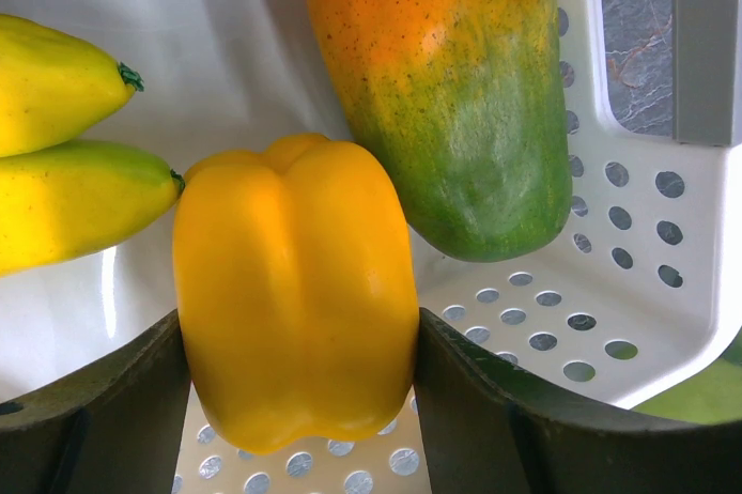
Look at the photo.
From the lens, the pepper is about 111 mm away.
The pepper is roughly 59 mm across.
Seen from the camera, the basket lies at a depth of 156 mm.
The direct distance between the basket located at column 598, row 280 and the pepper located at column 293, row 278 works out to 112 mm.
